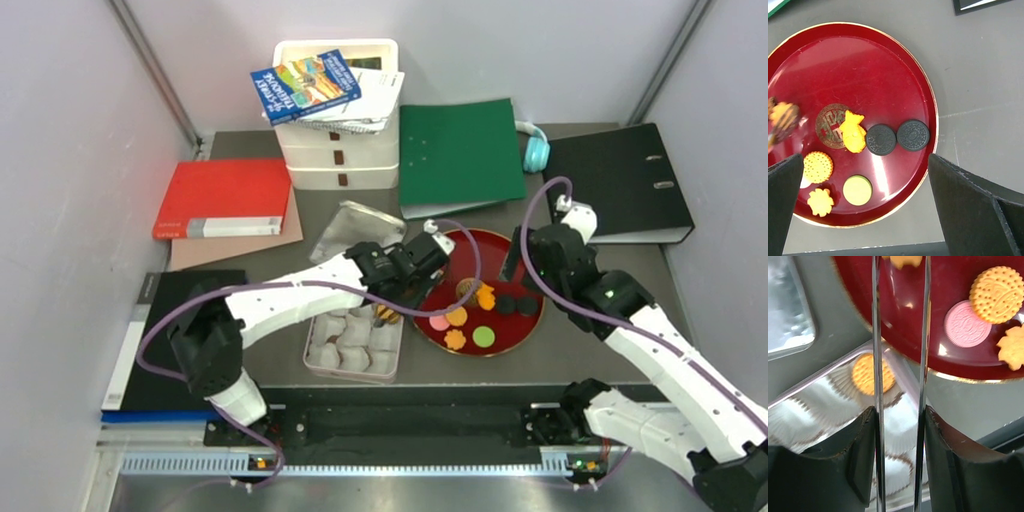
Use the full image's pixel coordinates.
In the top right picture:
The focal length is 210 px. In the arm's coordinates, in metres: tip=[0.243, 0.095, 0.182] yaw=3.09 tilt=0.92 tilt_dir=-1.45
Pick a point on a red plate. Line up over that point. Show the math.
Red plate: pixel (860, 53)
Spot straight below the gripper: (890, 146)
Gap right in the image ~ -0.047 m
Gap up in the image ~ 0.140 m
Image right, in the arm's axes = (cos(yaw), sin(yaw)) = (cos(3.09), sin(3.09)) = (-0.999, 0.052)
Image up, in the arm's axes = (-sin(yaw), cos(yaw)) = (-0.052, -0.999)
Move = gap right * image right + gap up * image up = -0.047 * (-0.999, 0.052) + 0.140 * (-0.052, -0.999) = (0.040, -0.142) m
Target = tip + move = (0.243, 0.095) + (0.040, -0.142) = (0.283, -0.047) m
Length of the move = sqrt(0.040**2 + (-0.142)**2) = 0.148 m
Lined up before moving (within 0.02 m)? 0.148 >= 0.02, so no
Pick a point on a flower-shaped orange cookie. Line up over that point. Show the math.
Flower-shaped orange cookie: pixel (784, 113)
Spot straight below the gripper: (890, 146)
Gap right in the image ~ -0.160 m
Gap up in the image ~ 0.048 m
Image right, in the arm's axes = (cos(yaw), sin(yaw)) = (cos(3.09), sin(3.09)) = (-0.999, 0.052)
Image up, in the arm's axes = (-sin(yaw), cos(yaw)) = (-0.052, -0.999)
Move = gap right * image right + gap up * image up = -0.160 * (-0.999, 0.052) + 0.048 * (-0.052, -0.999) = (0.157, -0.056) m
Target = tip + move = (0.243, 0.095) + (0.157, -0.056) = (0.400, 0.039) m
Length of the move = sqrt(0.157**2 + (-0.056)**2) = 0.167 m
Lined up before moving (within 0.02 m)? 0.167 >= 0.02, so no
